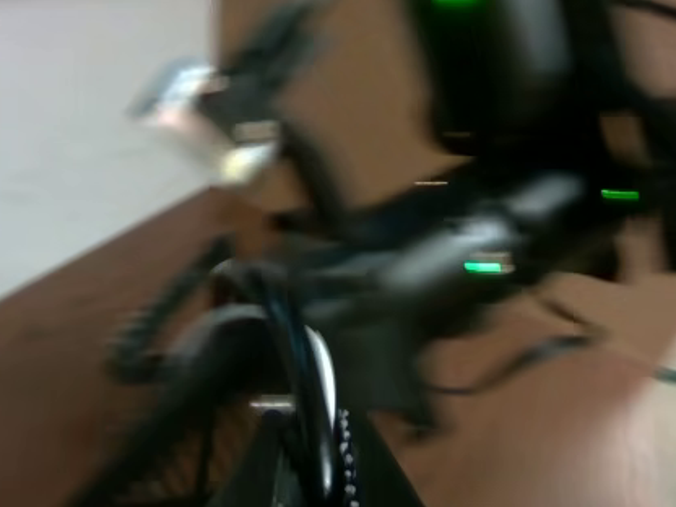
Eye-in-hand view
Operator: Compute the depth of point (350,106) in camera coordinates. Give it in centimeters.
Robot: 81.4cm.
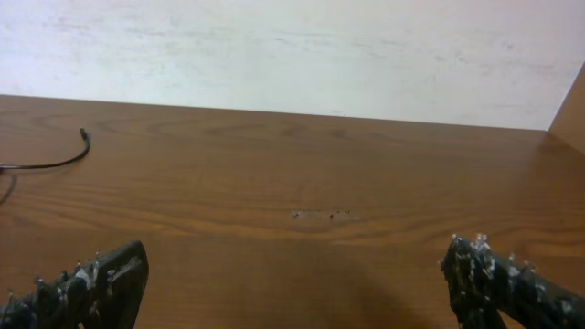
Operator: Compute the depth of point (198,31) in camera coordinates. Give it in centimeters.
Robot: 53.8cm.
